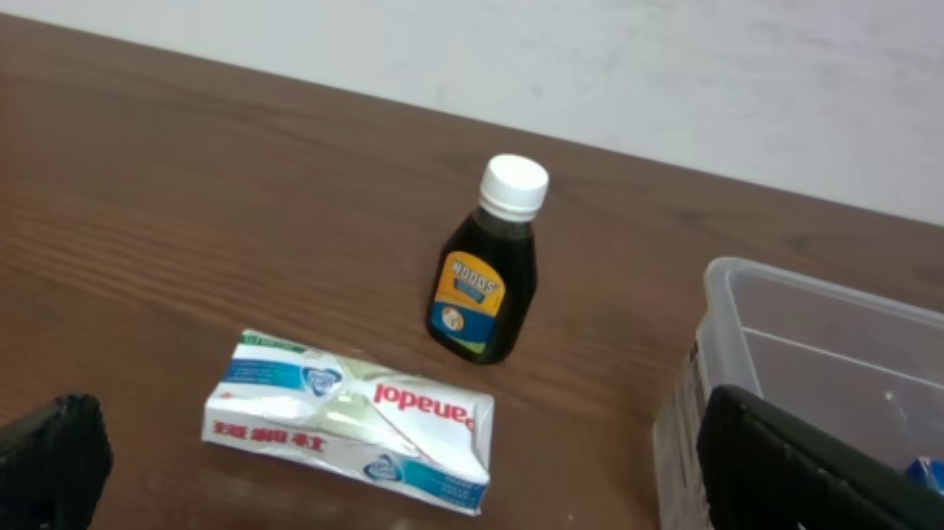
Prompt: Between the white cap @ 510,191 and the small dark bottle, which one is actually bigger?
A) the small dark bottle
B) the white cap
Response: A) the small dark bottle

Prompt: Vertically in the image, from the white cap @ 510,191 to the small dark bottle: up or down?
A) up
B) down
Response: B) down

